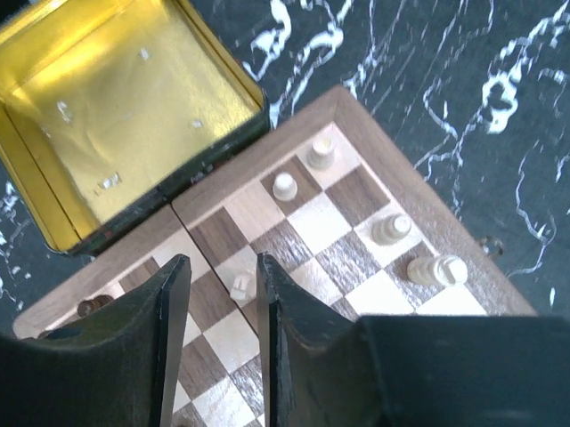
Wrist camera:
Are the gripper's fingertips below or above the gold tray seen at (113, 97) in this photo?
below
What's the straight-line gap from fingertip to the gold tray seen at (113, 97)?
0.216 m
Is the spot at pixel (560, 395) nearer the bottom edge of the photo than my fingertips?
yes
